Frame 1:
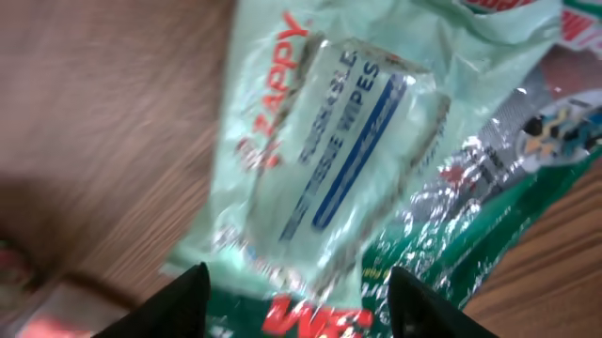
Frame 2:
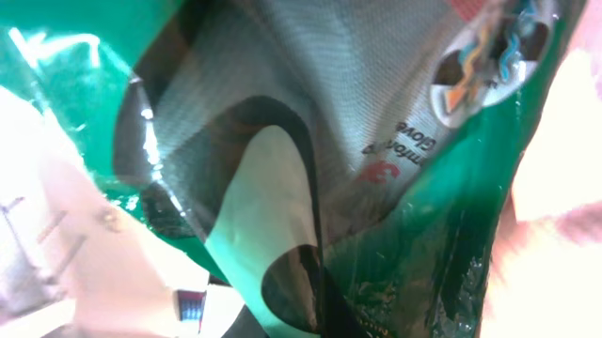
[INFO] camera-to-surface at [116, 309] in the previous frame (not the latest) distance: 7 inches
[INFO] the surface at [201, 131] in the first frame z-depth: 5 inches
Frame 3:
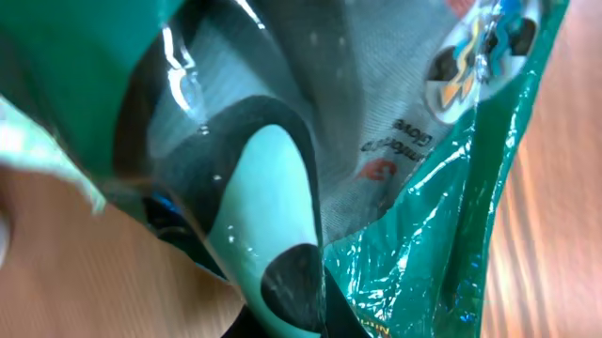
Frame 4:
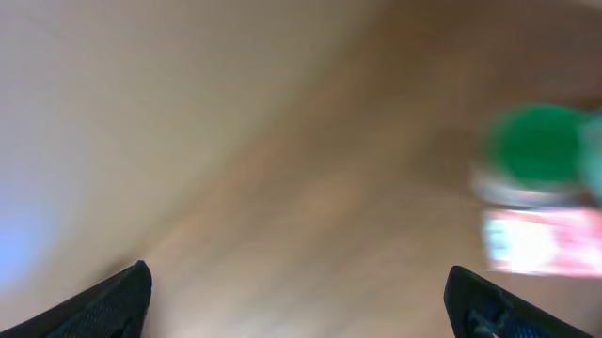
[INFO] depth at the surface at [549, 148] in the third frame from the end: 7 inches
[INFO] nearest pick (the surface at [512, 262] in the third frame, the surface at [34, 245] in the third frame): the surface at [34, 245] in the third frame
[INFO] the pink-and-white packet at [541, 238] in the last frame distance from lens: 11 inches
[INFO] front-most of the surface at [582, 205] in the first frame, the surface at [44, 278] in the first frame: the surface at [582, 205] in the first frame
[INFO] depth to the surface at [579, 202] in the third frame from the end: 7 inches
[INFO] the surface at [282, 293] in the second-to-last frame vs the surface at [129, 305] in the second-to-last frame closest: the surface at [282, 293] in the second-to-last frame
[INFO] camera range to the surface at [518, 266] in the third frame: 9 inches
